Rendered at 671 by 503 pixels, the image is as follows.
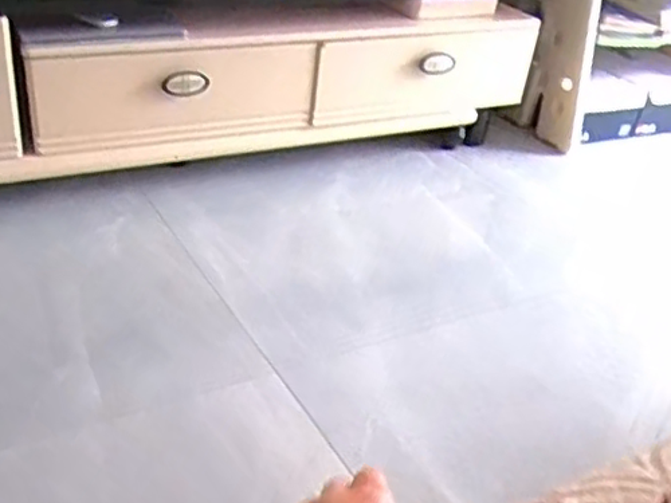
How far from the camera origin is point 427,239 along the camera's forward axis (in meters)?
1.703

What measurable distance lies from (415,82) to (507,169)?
1.312ft

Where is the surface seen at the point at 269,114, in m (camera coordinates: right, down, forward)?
(-0.148, -0.302, 1.654)

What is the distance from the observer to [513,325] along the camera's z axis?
1.391 metres

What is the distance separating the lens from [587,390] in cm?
121.7

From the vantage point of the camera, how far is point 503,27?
6.289 feet

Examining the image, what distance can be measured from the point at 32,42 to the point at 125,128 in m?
0.244

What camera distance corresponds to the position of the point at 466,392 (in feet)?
3.963

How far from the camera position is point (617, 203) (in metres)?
1.969

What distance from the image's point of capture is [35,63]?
4.425 ft

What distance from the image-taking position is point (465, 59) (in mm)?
1862

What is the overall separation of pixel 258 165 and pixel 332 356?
653 millimetres

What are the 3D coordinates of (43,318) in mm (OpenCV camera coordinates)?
(-481, 110, 1196)

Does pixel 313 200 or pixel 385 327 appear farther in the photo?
pixel 313 200

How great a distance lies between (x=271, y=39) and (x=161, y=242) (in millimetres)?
493

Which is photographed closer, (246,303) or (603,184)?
(246,303)

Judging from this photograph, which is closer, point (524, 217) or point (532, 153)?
point (524, 217)

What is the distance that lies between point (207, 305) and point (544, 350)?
59.1 centimetres

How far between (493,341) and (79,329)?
71.1 centimetres

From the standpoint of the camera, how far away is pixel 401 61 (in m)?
1.770

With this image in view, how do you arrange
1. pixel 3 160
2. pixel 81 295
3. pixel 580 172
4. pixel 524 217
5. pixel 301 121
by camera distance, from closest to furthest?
pixel 81 295 < pixel 3 160 < pixel 301 121 < pixel 524 217 < pixel 580 172

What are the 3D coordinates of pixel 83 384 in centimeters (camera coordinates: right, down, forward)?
(-38.1, 20.1, 109.9)

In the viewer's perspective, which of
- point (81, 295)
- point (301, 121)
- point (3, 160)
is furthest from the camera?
point (301, 121)
